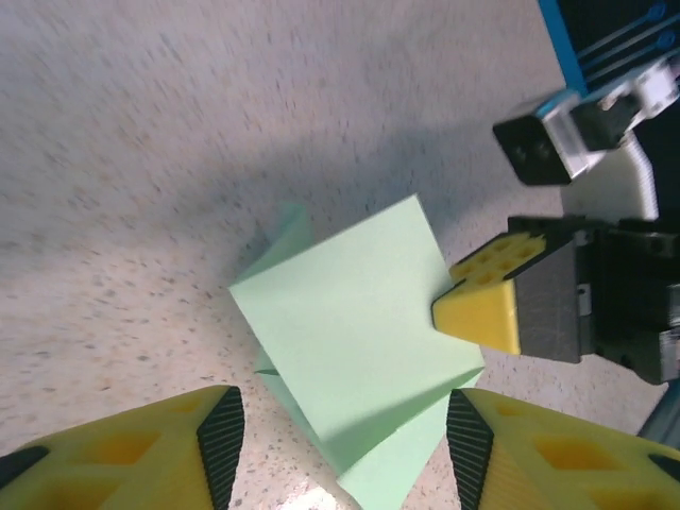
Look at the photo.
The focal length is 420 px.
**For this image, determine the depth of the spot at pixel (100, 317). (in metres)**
0.196 metres.

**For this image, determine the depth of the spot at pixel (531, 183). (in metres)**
0.219 metres.

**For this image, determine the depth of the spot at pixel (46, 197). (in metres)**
0.193 metres.

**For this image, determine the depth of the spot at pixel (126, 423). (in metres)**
0.072 metres.

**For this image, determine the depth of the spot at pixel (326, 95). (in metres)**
0.303 metres.

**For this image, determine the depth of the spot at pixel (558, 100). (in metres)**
0.187 metres.

